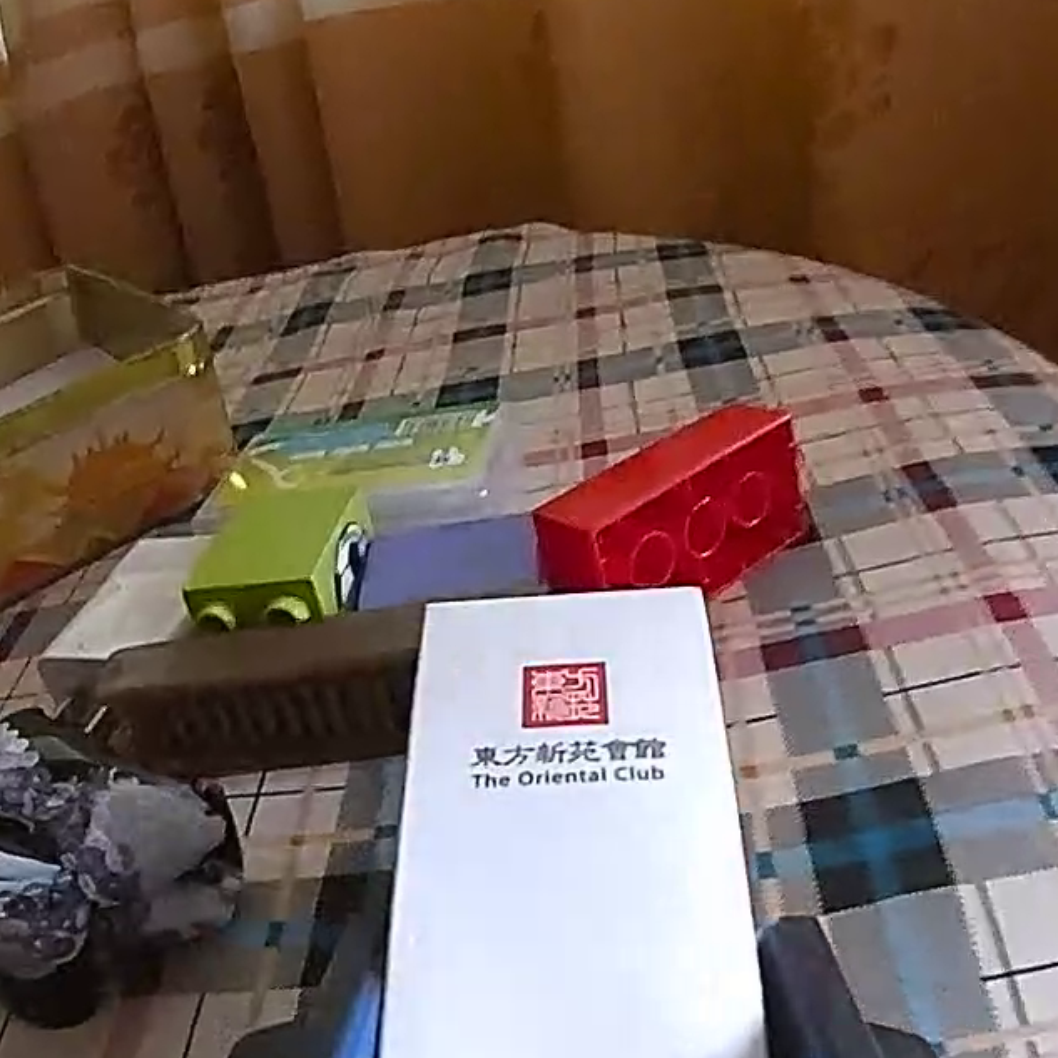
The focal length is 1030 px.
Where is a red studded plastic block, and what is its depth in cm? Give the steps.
Pixel: (709, 497)
Endpoints: (643, 450), (714, 592)
Apparent span = √((714 - 643)² + (592 - 450)²) = 159 px
Real span ≈ 3.4 cm
Depth = focal length × real span / apparent span = 1030 × 3.4 / 159 = 22.0 cm
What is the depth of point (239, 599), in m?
0.20
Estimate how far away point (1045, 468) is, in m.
0.24
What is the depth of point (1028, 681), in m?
0.18
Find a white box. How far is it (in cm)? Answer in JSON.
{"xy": [569, 1025], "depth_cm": 10.1}
